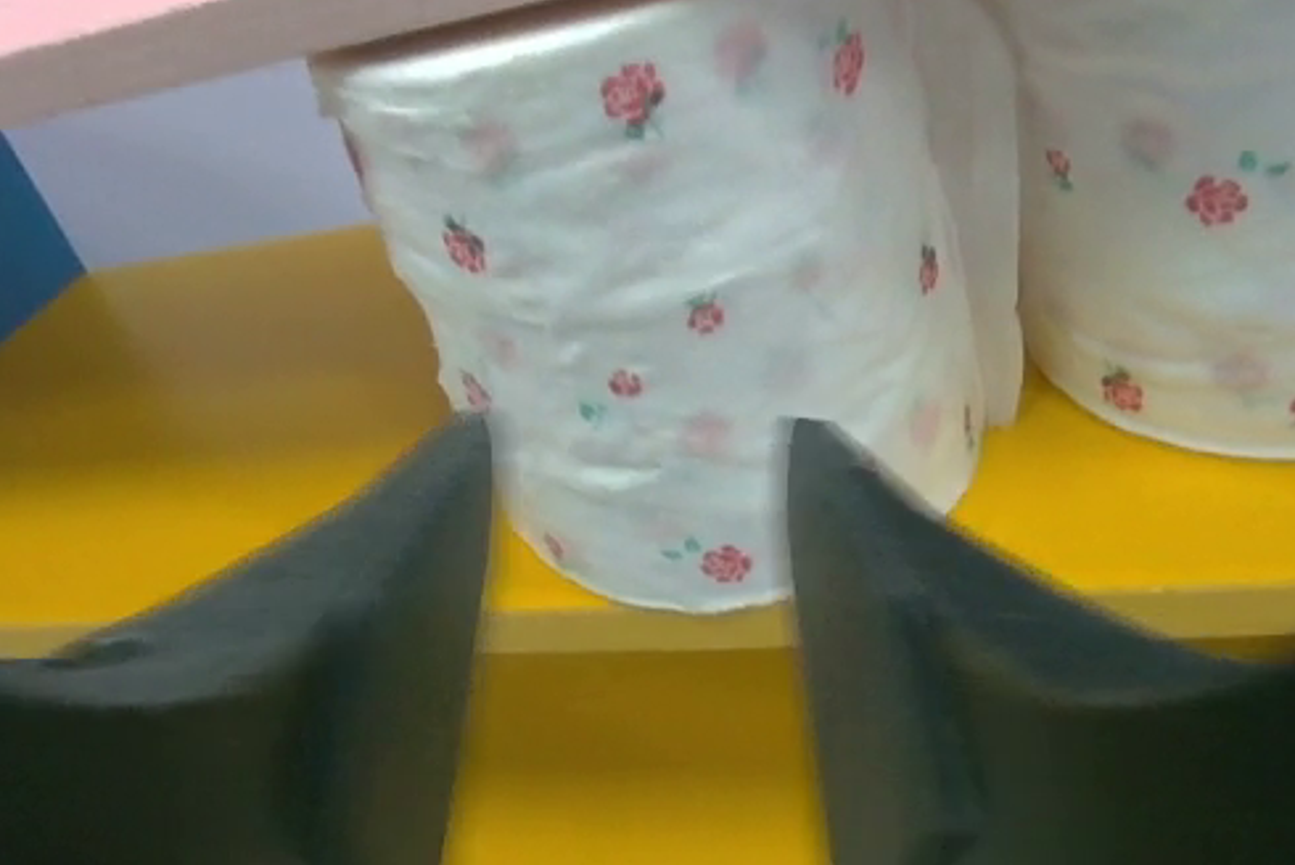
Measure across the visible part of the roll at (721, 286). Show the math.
Physical span ≈ 10.8 cm
Edges: (441, 354), (1016, 216)
Span in pixels = sqrt((1016 - 441)^2 + (354 - 216)^2) = 591 px
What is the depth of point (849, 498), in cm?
11.2
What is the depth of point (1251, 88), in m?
0.172
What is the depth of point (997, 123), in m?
0.202
